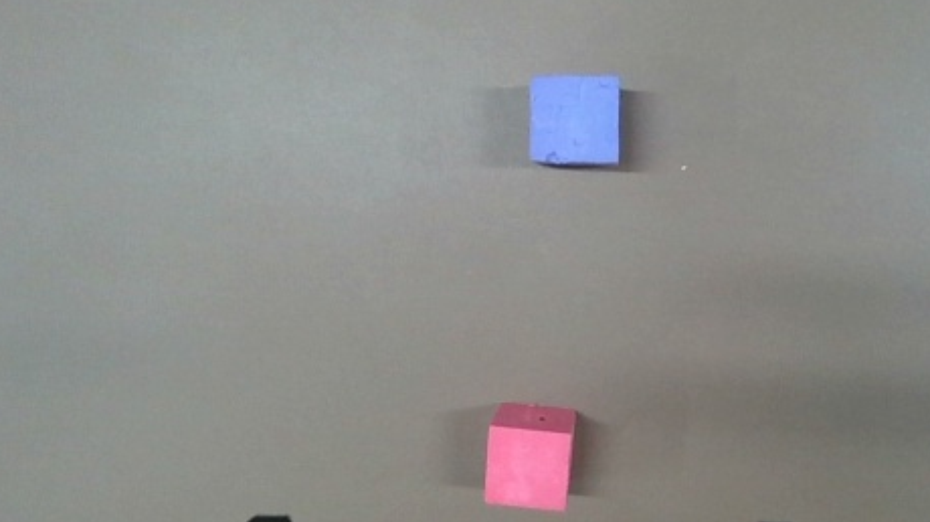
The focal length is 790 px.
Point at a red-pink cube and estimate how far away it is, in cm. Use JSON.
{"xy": [530, 456], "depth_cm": 56.7}
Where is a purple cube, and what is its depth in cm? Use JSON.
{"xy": [579, 118], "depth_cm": 54.1}
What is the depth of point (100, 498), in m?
0.65
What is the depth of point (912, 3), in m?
0.57
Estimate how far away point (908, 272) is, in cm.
59.6
